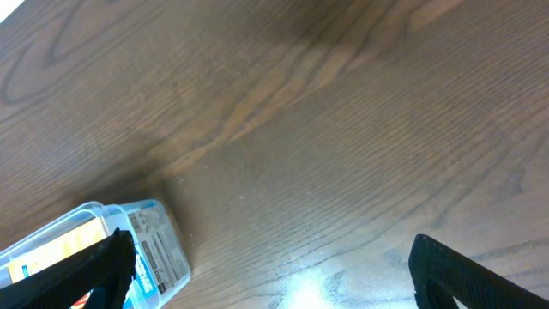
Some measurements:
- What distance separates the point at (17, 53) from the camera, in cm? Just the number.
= 41.0
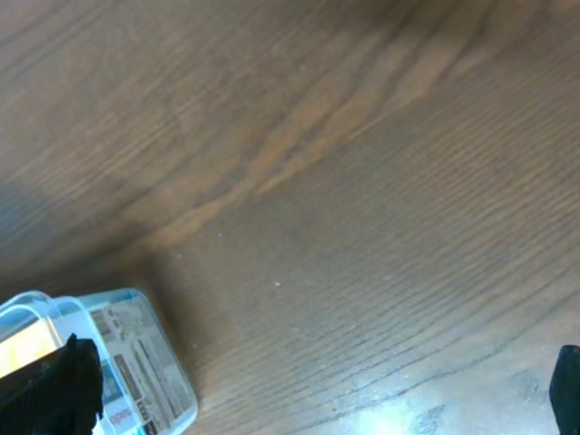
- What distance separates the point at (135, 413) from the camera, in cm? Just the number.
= 29.0
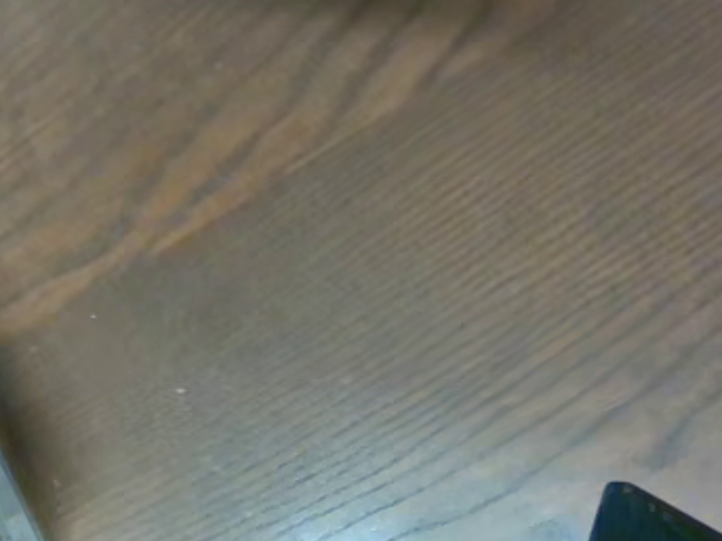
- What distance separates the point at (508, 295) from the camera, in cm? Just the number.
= 29.5
